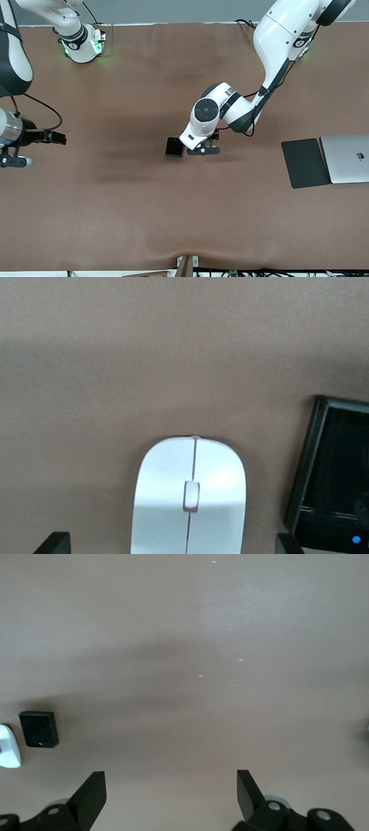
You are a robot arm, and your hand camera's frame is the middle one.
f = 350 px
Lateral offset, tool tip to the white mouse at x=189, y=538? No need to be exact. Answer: right 8 millimeters
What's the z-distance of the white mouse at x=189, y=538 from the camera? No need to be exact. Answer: 179 millimeters
